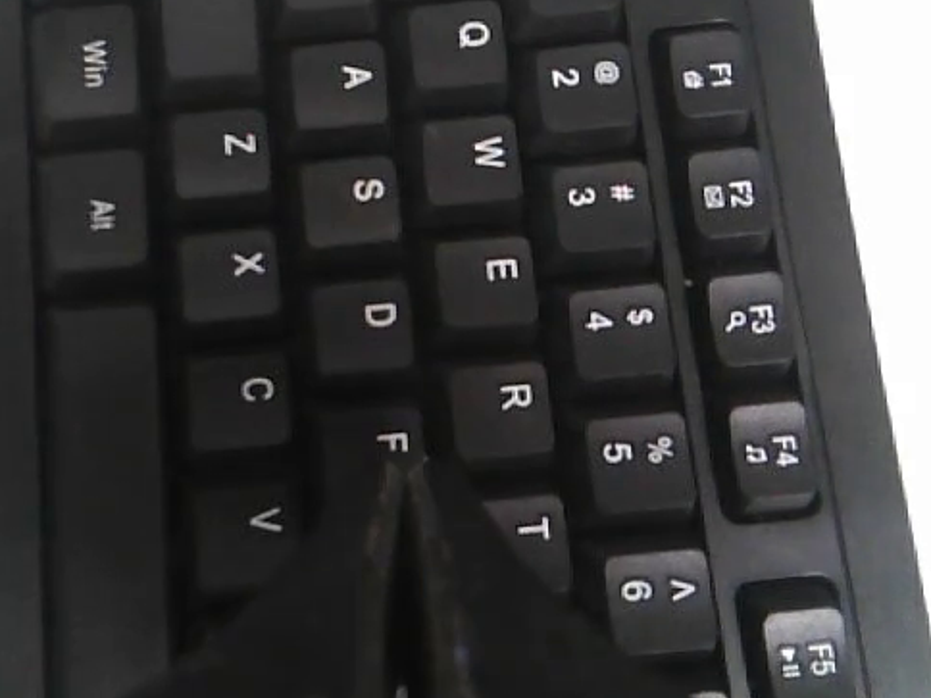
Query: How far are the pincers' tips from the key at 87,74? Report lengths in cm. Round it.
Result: 9 cm
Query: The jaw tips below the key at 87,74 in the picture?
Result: yes
